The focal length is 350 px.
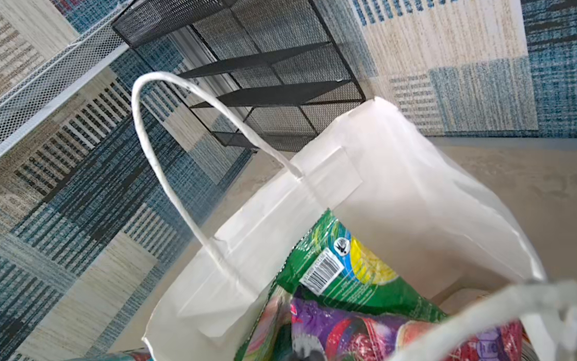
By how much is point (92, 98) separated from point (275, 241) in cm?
62.2

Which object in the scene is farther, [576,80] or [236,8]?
[236,8]

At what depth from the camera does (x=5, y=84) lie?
61.5cm

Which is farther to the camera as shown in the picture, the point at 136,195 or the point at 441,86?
the point at 136,195

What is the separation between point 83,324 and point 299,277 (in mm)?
671

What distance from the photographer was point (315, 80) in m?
0.62

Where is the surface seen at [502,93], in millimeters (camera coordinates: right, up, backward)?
(294, 112, -468)

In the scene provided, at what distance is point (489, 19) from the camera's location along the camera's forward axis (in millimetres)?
412

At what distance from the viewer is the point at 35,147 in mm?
651

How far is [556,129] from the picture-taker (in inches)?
17.99

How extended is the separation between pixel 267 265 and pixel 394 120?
124 millimetres

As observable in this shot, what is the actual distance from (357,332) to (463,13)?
395 mm

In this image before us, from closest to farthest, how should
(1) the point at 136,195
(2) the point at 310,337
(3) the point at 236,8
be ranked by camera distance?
(2) the point at 310,337 < (3) the point at 236,8 < (1) the point at 136,195

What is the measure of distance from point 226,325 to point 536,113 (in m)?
0.47

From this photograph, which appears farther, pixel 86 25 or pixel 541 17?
pixel 86 25

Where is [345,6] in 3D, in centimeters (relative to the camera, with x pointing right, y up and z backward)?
(8.5, 24.2, -51.7)

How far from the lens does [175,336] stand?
22.0 cm

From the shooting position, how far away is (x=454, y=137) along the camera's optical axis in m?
0.56

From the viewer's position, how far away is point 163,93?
79.2cm

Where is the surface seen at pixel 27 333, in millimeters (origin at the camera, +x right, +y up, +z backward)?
(-477, -261, -670)

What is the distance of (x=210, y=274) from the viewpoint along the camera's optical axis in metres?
0.23

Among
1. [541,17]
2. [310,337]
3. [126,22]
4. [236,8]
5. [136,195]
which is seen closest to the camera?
[310,337]

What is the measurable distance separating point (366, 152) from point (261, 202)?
0.261 ft
